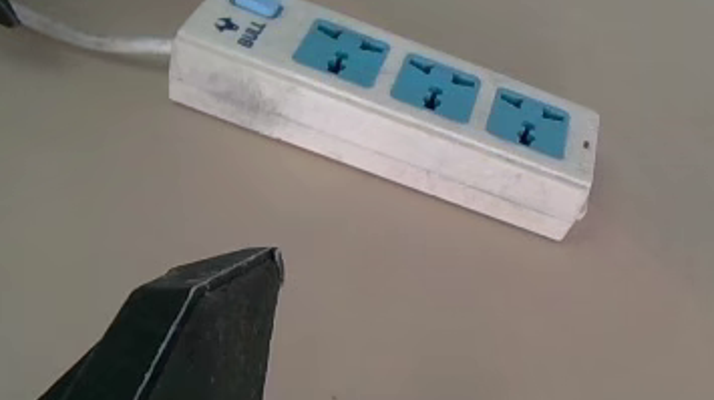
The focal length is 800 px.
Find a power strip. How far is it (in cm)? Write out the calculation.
Pixel: (385, 107)
Edge pixels: (179, 29), (593, 181)
Size in pixels = sqrt((593 - 179)^2 + (181 - 29)^2) = 441 px
Real size ≈ 17.5 cm
Distance = focal length * real size / size in pixels = 800 * 17.5 / 441 = 31.7 cm
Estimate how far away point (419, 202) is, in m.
0.339
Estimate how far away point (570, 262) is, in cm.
34.5
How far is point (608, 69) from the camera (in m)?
0.456
